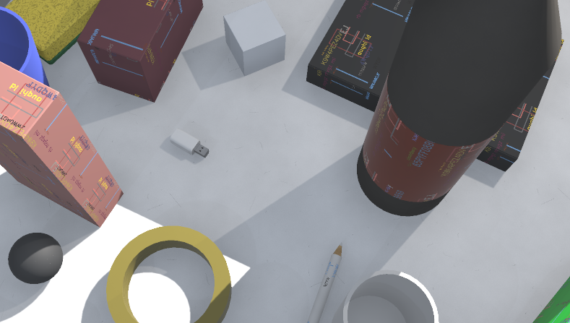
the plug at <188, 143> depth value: 0.563 m
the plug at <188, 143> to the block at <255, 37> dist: 0.118 m
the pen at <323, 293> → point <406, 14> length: 0.287 m
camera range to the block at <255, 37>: 0.571 m
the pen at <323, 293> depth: 0.515 m
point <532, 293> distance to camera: 0.530 m
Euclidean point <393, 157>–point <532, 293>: 0.190 m
